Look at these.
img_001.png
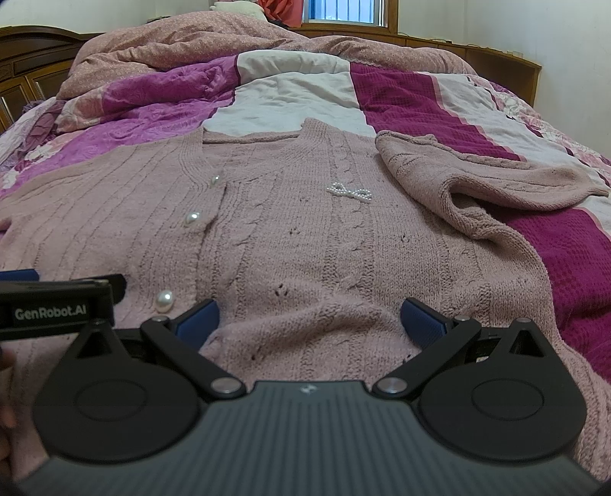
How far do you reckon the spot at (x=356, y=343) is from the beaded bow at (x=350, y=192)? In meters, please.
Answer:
0.135m
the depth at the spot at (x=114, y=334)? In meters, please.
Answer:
0.066m
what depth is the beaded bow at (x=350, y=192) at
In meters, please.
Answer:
0.229m
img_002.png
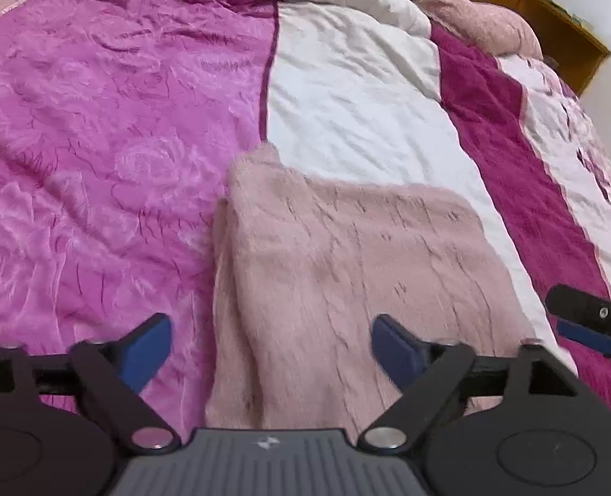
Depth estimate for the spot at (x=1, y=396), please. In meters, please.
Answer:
0.058m
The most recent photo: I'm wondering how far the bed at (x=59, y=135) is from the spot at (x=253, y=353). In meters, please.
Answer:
0.250m
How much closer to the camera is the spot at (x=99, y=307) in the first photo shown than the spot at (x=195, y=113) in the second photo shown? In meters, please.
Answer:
0.270m
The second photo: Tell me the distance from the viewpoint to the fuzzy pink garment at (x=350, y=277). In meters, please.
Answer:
0.243m
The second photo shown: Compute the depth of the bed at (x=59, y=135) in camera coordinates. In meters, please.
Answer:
0.277m
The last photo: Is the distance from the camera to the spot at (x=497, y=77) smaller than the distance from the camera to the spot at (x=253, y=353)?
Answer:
no
